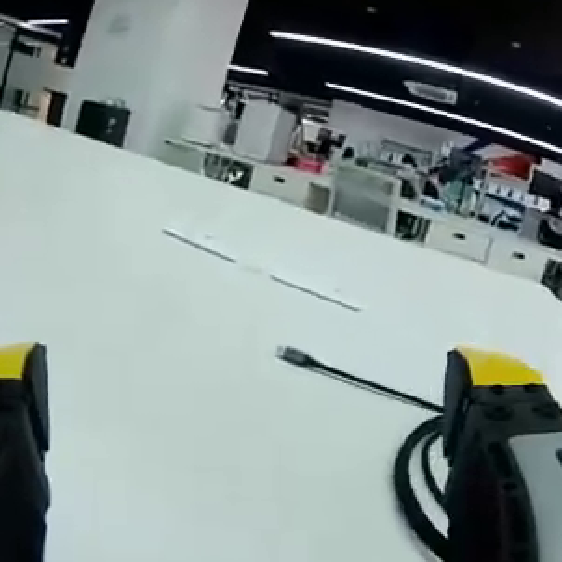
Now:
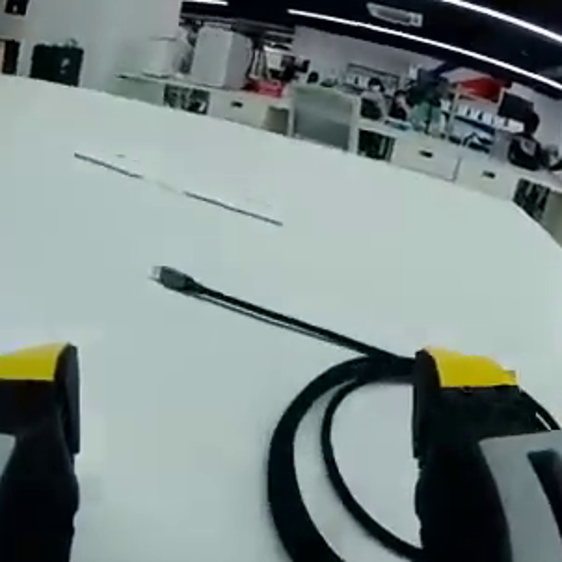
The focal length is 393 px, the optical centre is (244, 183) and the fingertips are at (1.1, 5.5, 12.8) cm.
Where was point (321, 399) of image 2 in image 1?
[416, 449]
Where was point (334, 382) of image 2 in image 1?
[421, 435]
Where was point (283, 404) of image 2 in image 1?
[392, 458]
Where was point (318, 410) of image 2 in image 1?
[418, 458]
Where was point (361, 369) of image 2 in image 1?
[442, 425]
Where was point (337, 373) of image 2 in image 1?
[423, 428]
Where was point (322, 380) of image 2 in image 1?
[414, 435]
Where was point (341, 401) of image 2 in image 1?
[429, 448]
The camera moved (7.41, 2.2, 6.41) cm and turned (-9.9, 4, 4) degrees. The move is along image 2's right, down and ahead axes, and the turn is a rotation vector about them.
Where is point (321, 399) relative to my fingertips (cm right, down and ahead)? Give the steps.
Same point in image 1: (416, 449)
Lens distortion: too large to triangulate
Depth ≈ 17.0 cm
Right of the camera ≈ 3.7 cm
Down from the camera ≈ 10.6 cm
Offset = (right, down, depth) − fingertips = (3.7, 10.6, 17.0) − (1.1, 5.5, 12.8) = (2.6, 5.1, 4.2) cm
Would closing now pinch that exact spot? no
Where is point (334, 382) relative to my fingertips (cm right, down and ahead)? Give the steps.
Same point in image 1: (421, 435)
Lens distortion: too large to triangulate
Depth ≈ 17.7 cm
Right of the camera ≈ 4.5 cm
Down from the camera ≈ 10.1 cm
Offset = (right, down, depth) − fingertips = (4.5, 10.1, 17.7) − (1.1, 5.5, 12.8) = (3.4, 4.6, 4.9) cm
Would closing now pinch that exact spot? no
